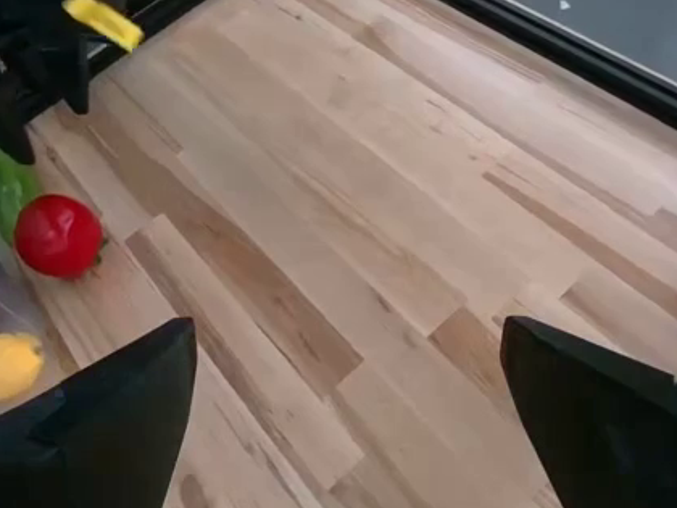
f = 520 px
**Question:** How far away does pixel <321, 431> sit from the point where this was shot in m? A rough figure will do.
**Answer:** Roughly 0.37 m.

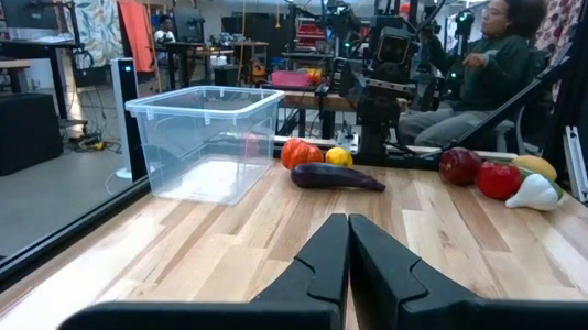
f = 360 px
**Question:** How far away does pixel <56, 162> sit from the point where this was shot in m? A rough figure will do.
**Answer:** Roughly 3.33 m.

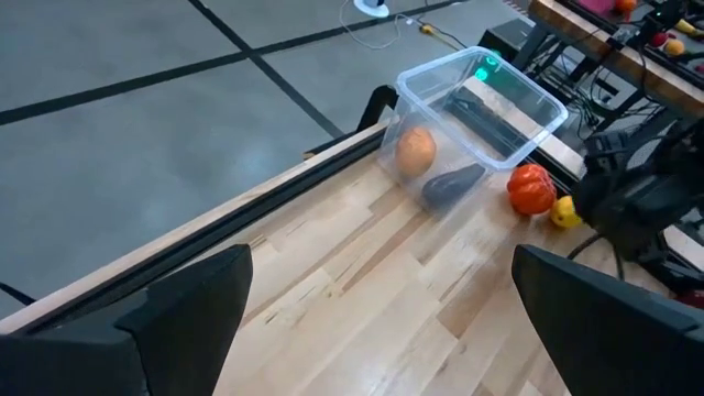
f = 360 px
**Question:** How far away does pixel <303, 355> sit from the point where this was shot in m? A rough figure will do.
**Answer:** Roughly 0.37 m.

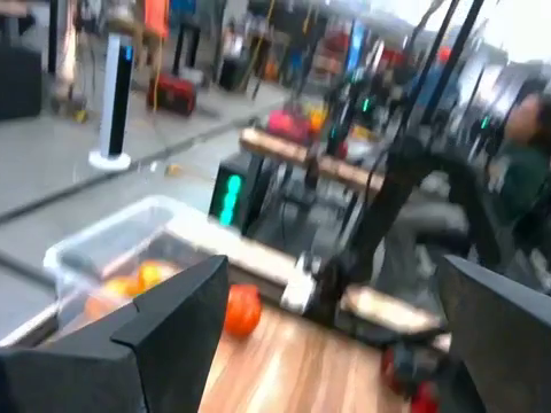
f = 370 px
**Question:** How far away does pixel <171, 350> sit from the point where this was shot in m? A rough figure will do.
**Answer:** Roughly 0.07 m.

